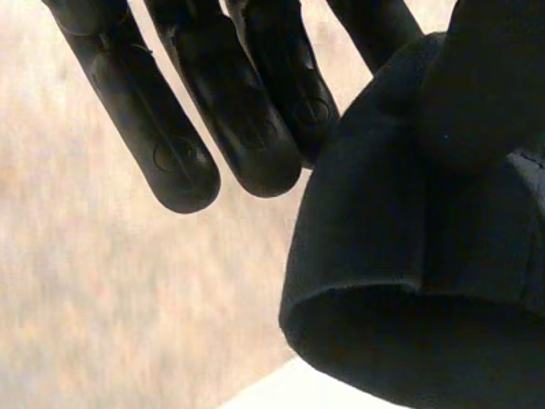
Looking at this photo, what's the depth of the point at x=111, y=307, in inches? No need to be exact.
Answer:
28 in.
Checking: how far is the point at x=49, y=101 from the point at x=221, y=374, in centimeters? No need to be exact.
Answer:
42 cm.
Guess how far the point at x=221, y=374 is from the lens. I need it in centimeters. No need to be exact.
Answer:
75 cm.
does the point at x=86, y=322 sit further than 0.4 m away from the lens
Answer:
Yes.
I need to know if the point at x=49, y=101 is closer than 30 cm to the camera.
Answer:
No.
